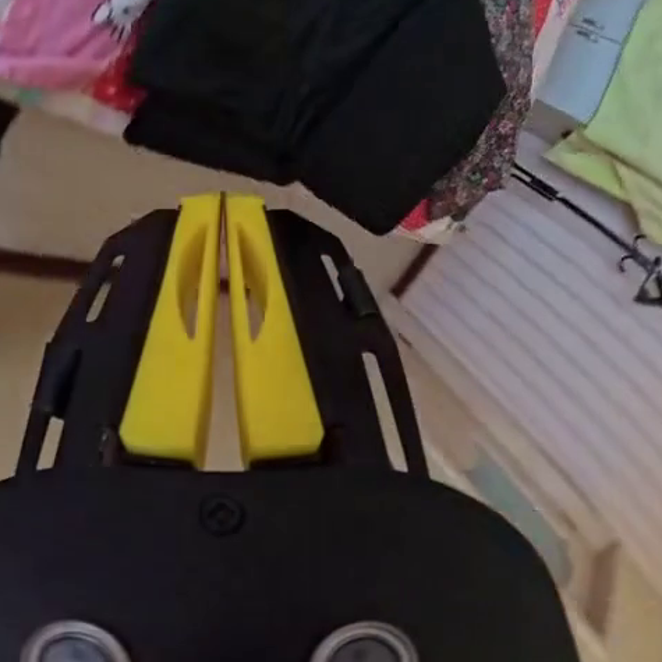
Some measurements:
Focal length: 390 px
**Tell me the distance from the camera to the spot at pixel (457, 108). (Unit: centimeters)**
44.0 cm

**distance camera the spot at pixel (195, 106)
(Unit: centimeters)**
29.1 cm

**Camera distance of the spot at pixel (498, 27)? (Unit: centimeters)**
49.1 cm

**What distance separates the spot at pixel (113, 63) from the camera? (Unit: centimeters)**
23.5 cm

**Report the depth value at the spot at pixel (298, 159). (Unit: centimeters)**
41.2 cm

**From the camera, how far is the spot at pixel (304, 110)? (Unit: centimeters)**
36.4 cm

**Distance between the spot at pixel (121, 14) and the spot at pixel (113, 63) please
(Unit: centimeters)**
4.4 cm

